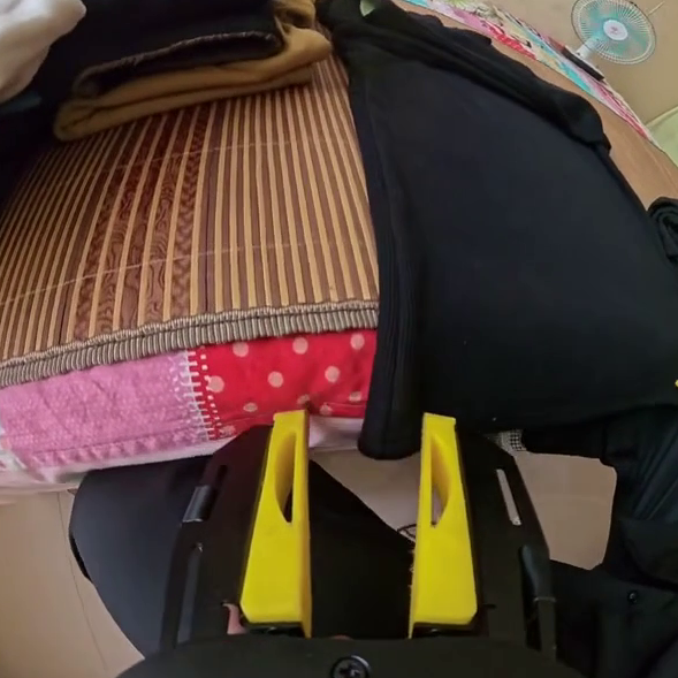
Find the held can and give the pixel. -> not visible
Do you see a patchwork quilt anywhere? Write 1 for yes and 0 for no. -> 1
